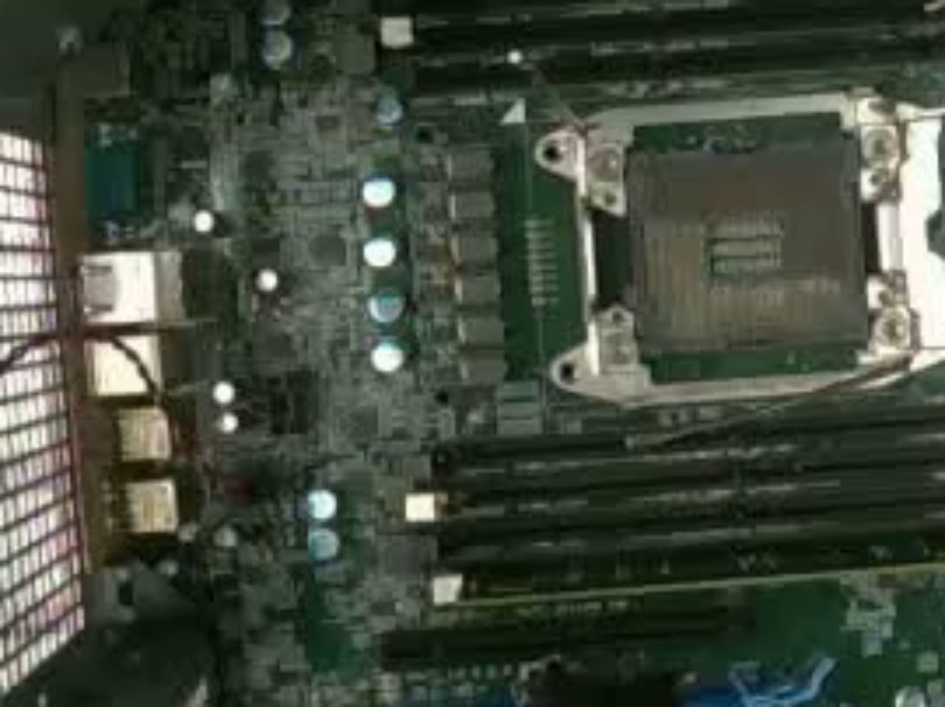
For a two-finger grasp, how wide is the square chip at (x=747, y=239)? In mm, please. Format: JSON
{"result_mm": 59}
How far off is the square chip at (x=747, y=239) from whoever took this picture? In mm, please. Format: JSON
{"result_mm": 350}
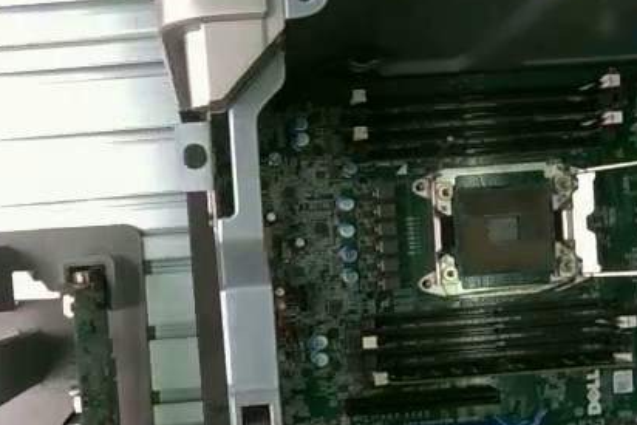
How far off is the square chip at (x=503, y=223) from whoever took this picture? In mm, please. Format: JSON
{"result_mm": 351}
